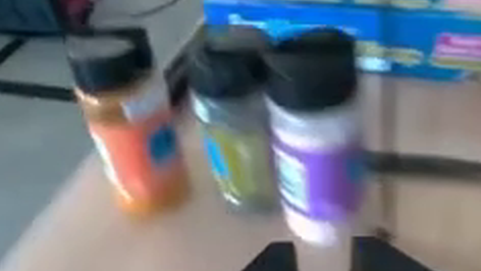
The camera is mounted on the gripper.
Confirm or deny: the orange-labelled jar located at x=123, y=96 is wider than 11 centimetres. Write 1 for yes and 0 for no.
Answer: 0
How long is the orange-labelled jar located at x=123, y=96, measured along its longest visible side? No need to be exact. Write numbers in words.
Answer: Eleven centimetres.
